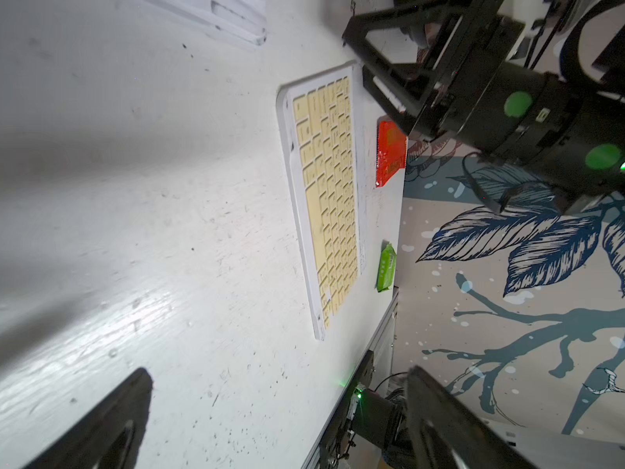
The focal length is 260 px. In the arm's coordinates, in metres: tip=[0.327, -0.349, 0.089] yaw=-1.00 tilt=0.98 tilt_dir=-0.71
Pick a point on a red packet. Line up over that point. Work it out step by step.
Red packet: pixel (390, 153)
Spot straight below the gripper: (162, 315)
Gap right in the picture ≈ 0.344 m
Gap up in the picture ≈ 0.084 m
Picture right, in the arm's axes = (cos(yaw), sin(yaw)) = (cos(-1.00), sin(-1.00)) = (0.540, -0.841)
Picture up, in the arm's axes = (-sin(yaw), cos(yaw)) = (0.841, 0.540)
Move = gap right * picture right + gap up * picture up = 0.344 * (0.540, -0.841) + 0.084 * (0.841, 0.540) = (0.256, -0.244) m
Goal = tip + move = (0.327, -0.349) + (0.256, -0.244) = (0.583, -0.593) m
Length of the move = sqrt(0.256^2 + (-0.244)^2) = 0.354 m
Lined up to begin with (within 0.02 m)? 0.354 >= 0.02, so no
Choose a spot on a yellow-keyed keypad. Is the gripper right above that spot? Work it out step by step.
Yellow-keyed keypad: pixel (327, 203)
Spot straight below the gripper: (162, 315)
Gap right in the picture ≈ 0.183 m
Gap up in the picture ≈ 0.033 m
Picture right, in the arm's axes = (cos(yaw), sin(yaw)) = (cos(-1.00), sin(-1.00)) = (0.540, -0.841)
Picture up, in the arm's axes = (-sin(yaw), cos(yaw)) = (0.841, 0.540)
Move = gap right * picture right + gap up * picture up = 0.183 * (0.540, -0.841) + 0.033 * (0.841, 0.540) = (0.127, -0.136) m
Goal = tip + move = (0.327, -0.349) + (0.127, -0.136) = (0.454, -0.485) m
Length of the move = sqrt(0.127^2 + (-0.136)^2) = 0.186 m
Lined up (within 0.02 m)? 0.186 >= 0.02, so no
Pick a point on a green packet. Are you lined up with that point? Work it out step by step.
Green packet: pixel (386, 267)
Spot straight below the gripper: (162, 315)
Gap right in the picture ≈ 0.403 m
Gap up in the picture ≈ -0.096 m (measured in the arm's xy plane; from this camera angle, the point appears above the landing spot)
Picture right, in the arm's axes = (cos(yaw), sin(yaw)) = (cos(-1.00), sin(-1.00)) = (0.540, -0.841)
Picture up, in the arm's axes = (-sin(yaw), cos(yaw)) = (0.841, 0.540)
Move = gap right * picture right + gap up * picture up = 0.403 * (0.540, -0.841) + (-0.096) * (0.841, 0.540) = (0.137, -0.391) m
Goal = tip + move = (0.327, -0.349) + (0.137, -0.391) = (0.464, -0.740) m
Length of the move = sqrt(0.137^2 + (-0.391)^2) = 0.414 m
Lined up (within 0.02 m)? 0.414 >= 0.02, so no
